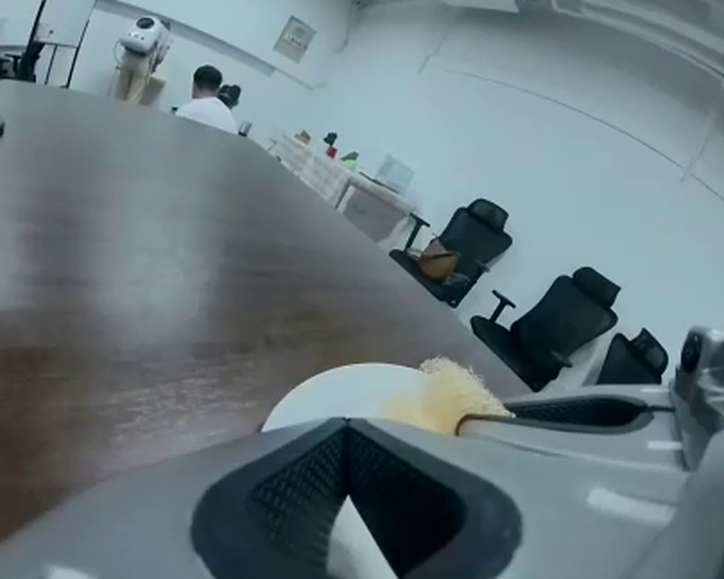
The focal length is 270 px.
Q: What's the camera's distance to point (167, 386)?
(A) 0.1 m (B) 0.2 m
A: A
Q: What's the camera's distance to point (284, 104)?
(A) 1.5 m (B) 3.3 m (C) 7.1 m (D) 15.2 m
A: B
Q: What's the camera's distance to point (561, 345)?
(A) 1.4 m (B) 0.2 m (C) 0.7 m (D) 0.3 m
A: A
Q: What's the camera's distance to point (554, 259)?
(A) 7.6 m (B) 1.7 m (C) 3.6 m
A: B
Q: What's the camera's distance to point (337, 77)?
(A) 3.0 m (B) 6.5 m
A: A
